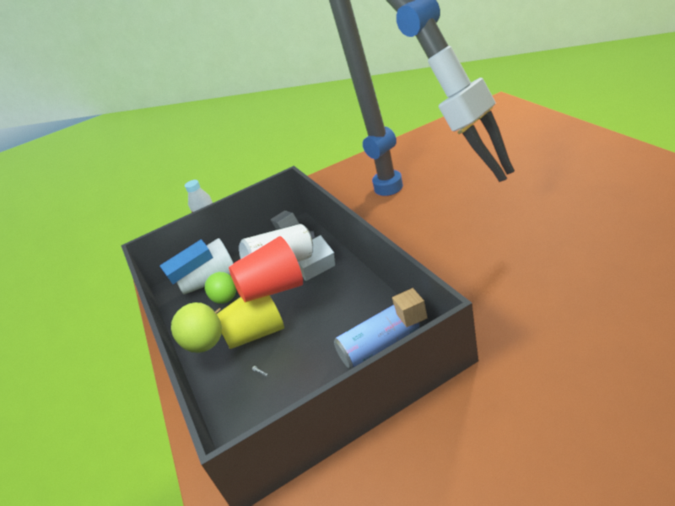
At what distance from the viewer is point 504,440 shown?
691 millimetres

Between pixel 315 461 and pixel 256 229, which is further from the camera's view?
pixel 256 229

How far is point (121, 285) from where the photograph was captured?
8.509 feet

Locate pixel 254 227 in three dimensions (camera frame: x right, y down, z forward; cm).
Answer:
(-18.6, -5.8, 120.5)

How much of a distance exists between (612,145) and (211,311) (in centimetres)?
92.7

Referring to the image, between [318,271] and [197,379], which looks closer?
[197,379]

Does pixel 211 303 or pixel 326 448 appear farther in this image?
pixel 211 303

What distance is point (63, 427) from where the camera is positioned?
6.355 ft

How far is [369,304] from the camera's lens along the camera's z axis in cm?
95.2

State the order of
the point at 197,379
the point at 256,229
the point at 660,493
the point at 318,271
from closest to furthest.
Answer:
1. the point at 660,493
2. the point at 197,379
3. the point at 318,271
4. the point at 256,229

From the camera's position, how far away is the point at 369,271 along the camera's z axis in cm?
102.4

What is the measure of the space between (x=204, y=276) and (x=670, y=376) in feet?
2.578

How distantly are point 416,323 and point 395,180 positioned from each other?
17.94 inches

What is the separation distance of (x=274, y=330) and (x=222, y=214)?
349mm

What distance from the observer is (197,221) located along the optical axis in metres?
1.133

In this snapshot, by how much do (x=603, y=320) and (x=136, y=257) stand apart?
0.871 metres

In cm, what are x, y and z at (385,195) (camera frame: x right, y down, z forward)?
(10.9, -13.2, 122.5)

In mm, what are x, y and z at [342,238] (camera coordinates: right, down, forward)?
(9, -30, 1095)

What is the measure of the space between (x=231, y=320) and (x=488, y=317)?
0.419 meters

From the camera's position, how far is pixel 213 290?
1.011 m

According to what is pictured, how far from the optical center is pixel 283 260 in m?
0.851

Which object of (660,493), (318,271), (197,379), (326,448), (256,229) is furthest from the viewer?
(256,229)

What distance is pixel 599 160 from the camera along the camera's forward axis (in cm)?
114.4
